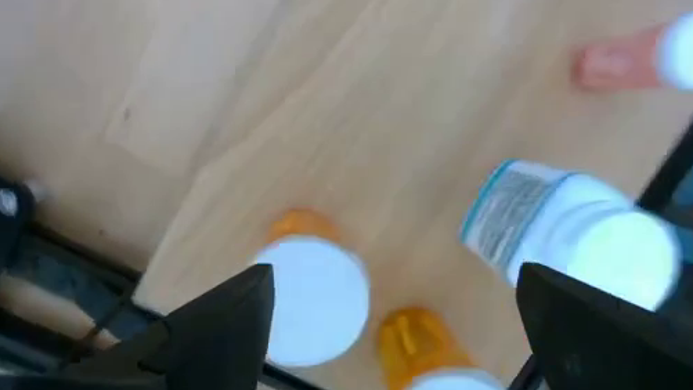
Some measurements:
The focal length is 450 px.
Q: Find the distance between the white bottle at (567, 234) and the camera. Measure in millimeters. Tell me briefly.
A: The z-distance from the camera to the white bottle at (567, 234) is 151 millimeters.
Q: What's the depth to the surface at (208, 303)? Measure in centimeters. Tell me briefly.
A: The surface at (208, 303) lies at roughly 8.0 centimeters from the camera.
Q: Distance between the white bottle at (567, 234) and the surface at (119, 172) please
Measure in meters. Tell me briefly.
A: From the white bottle at (567, 234) to the surface at (119, 172) it is 0.219 meters.
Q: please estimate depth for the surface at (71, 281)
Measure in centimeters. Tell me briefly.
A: The range from the camera to the surface at (71, 281) is 22.2 centimeters.
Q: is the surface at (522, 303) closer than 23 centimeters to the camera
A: yes
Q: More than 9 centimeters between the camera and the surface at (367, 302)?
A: yes
